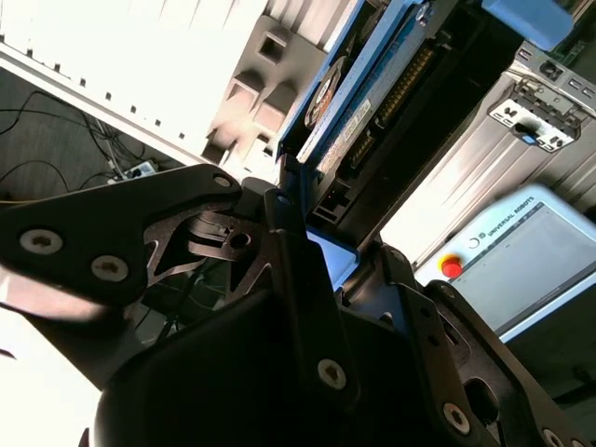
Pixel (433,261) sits 58.9 centimeters from the camera.
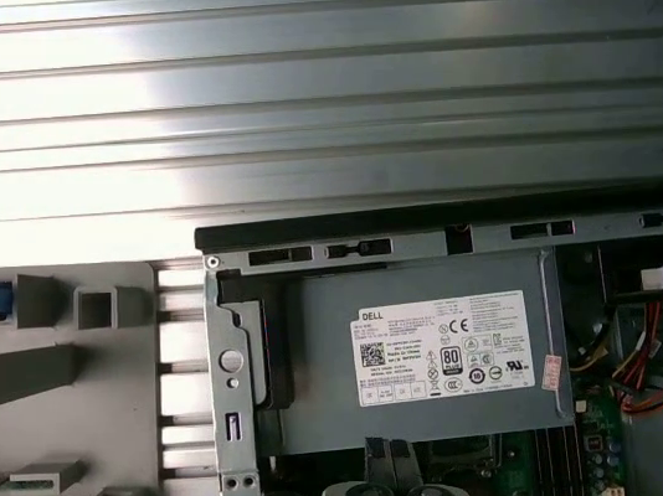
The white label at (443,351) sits 21.2 centimeters from the camera.
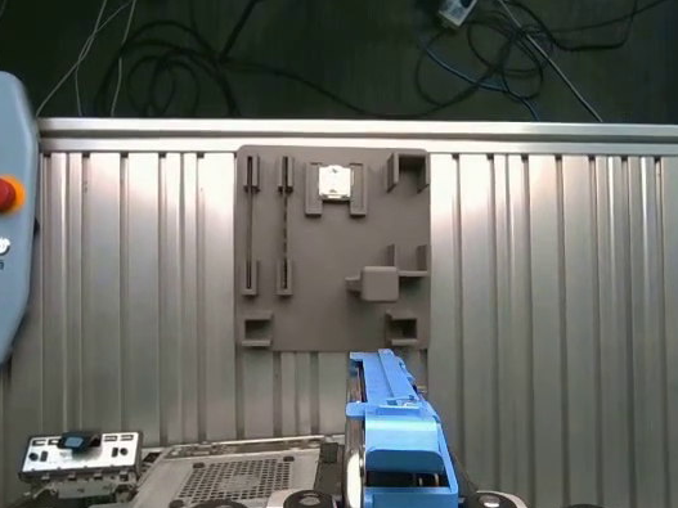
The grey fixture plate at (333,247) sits 54.1 centimeters from the camera.
